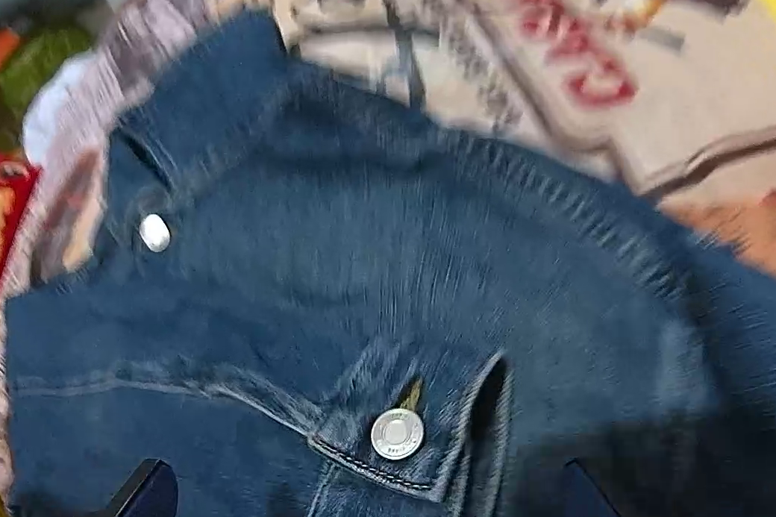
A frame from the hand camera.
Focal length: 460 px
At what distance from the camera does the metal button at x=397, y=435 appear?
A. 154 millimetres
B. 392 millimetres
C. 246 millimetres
A
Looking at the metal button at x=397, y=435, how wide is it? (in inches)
0.8 inches
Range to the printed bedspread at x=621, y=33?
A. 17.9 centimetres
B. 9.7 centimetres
A
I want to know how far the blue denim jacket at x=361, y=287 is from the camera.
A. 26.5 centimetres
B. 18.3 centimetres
B
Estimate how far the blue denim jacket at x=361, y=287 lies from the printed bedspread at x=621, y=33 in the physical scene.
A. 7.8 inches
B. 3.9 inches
A
